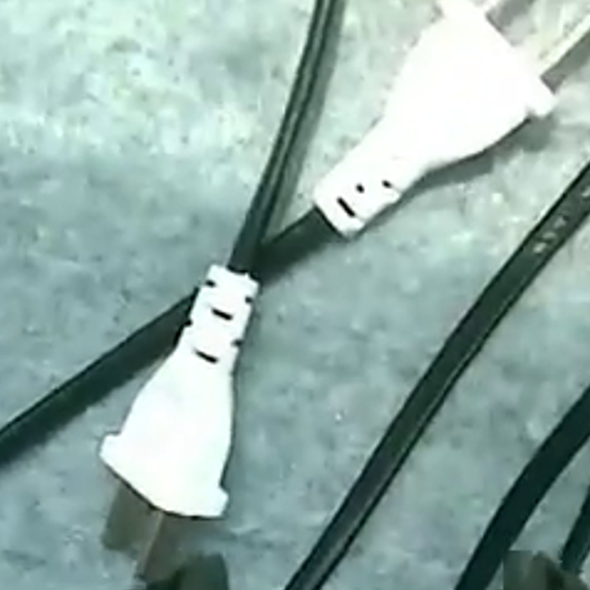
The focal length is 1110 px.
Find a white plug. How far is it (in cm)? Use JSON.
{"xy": [469, 88], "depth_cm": 17.3}
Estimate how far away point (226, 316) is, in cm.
18.0
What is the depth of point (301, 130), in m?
0.182
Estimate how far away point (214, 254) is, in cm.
18.8
